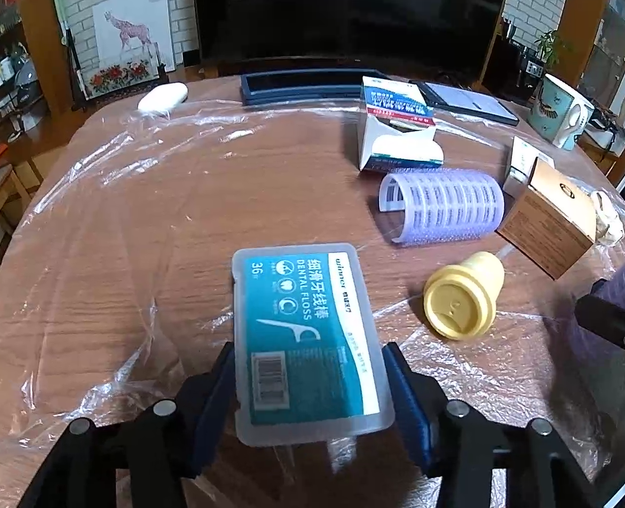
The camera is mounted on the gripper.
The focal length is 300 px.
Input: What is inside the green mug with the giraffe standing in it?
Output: There's no giraffe in the mug; the giraffe is on a picture in the background.
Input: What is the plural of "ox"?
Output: The plural of "ox" is "oxen".
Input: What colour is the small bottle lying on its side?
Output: The small bottle is pale yellow.
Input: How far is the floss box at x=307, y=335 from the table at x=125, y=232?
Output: 139 mm
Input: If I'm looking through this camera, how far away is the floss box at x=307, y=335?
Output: 103 mm
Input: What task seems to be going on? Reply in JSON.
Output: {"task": "gripping or moving the dental floss pick case"}
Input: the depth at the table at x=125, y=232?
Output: 165 mm
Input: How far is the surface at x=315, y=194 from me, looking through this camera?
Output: 189 mm
